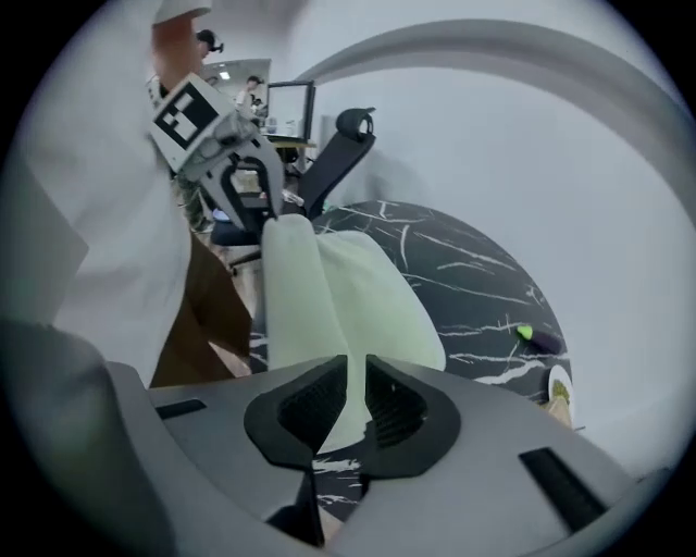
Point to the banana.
not visible

